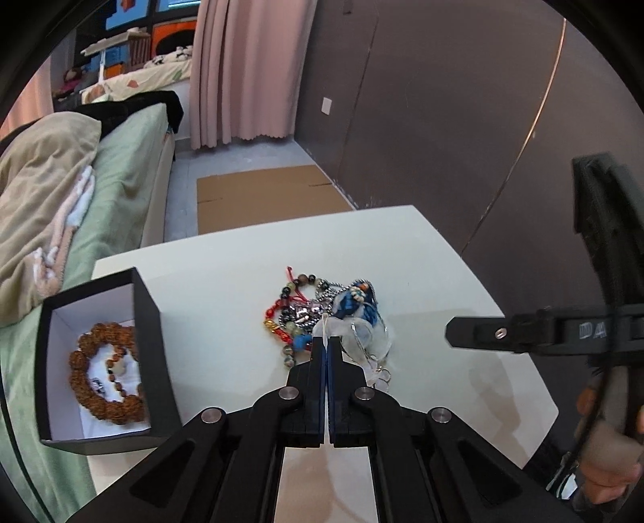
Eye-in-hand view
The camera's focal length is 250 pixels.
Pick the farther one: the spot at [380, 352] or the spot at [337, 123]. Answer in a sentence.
The farther one is the spot at [337, 123].

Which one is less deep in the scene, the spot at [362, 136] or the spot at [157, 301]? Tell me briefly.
The spot at [157, 301], I think.

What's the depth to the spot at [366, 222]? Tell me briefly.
Somewhere near 30.5 centimeters.

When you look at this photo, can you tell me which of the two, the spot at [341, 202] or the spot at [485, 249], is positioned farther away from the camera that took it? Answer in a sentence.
I'd go with the spot at [341, 202].

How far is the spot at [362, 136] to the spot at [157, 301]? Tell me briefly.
approx 100.3 centimeters

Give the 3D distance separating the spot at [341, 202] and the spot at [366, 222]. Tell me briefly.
Straight line: 85.9 centimeters.

